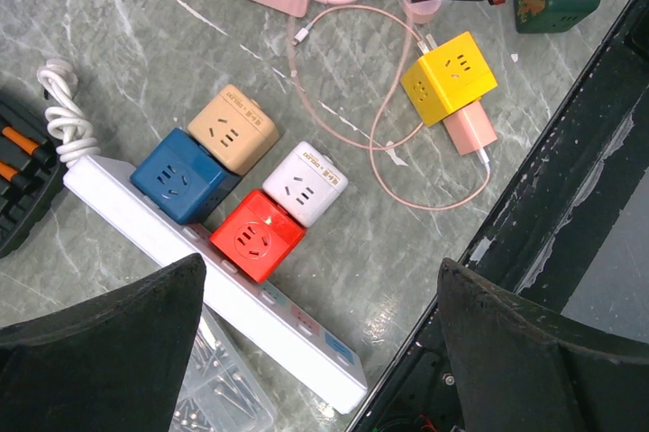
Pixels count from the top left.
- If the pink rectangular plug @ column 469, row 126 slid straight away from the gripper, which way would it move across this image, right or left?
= right
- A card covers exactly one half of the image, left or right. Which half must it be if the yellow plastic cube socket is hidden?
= right
